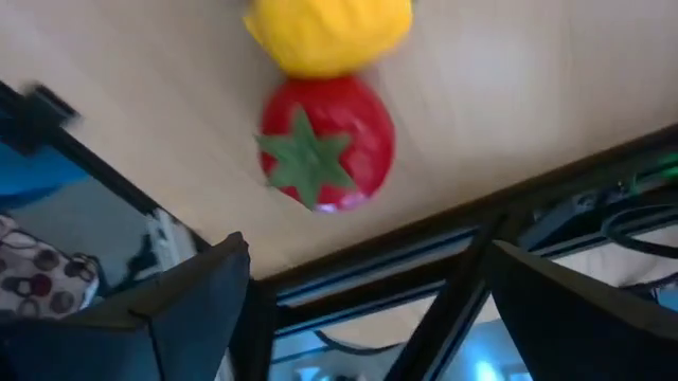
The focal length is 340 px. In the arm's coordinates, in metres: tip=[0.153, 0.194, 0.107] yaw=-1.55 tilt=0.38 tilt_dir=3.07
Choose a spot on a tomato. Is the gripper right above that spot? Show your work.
Tomato: pixel (325, 139)
Where the gripper would land: (370, 147)
Offset right in the picture ≈ -0.019 m
Offset up in the picture ≈ 0.006 m
Picture right, in the arm's axes = (cos(yaw), sin(yaw)) = (cos(-1.55), sin(-1.55)) = (0.021, -1.000)
Picture up, in the arm's axes = (-sin(yaw), cos(yaw)) = (1.000, 0.021)
Move = offset right × picture right + offset up × picture up = -0.019 × (0.021, -1.000) + 0.006 × (1.000, 0.021) = (0.006, 0.019) m
Target = tip + move = (0.153, 0.194) + (0.006, 0.019) = (0.159, 0.213) m
Distance to move = √(0.006² + 0.019²) = 0.01992 m
Lined up (within 0.02 m)? 0.01992 < 0.02, so yes
